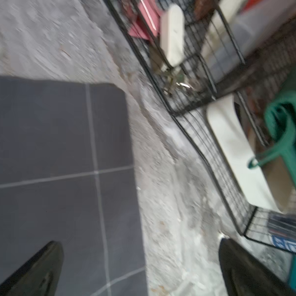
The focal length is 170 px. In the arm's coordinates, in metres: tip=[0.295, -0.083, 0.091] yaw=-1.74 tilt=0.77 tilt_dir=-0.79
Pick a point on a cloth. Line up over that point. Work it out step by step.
Cloth: pixel (23, 154)
Spot straight below the gripper: (101, 214)
Error right in the picture ~ -0.068 m
Error up in the picture ~ 0.053 m
Picture right, in the arm's axes = (cos(yaw), sin(yaw)) = (cos(-1.74), sin(-1.74)) = (-0.168, -0.986)
Picture up, in the arm's axes = (-sin(yaw), cos(yaw)) = (0.986, -0.168)
Move = error right * picture right + error up * picture up = -0.068 * (-0.168, -0.986) + 0.053 * (0.986, -0.168) = (0.064, 0.058) m
Target = tip + move = (0.295, -0.083) + (0.064, 0.058) = (0.359, -0.025) m
Distance to move = sqrt(0.064**2 + 0.058**2) = 0.086 m
Lined up before moving (within 0.02 m)? 0.086 >= 0.02, so no
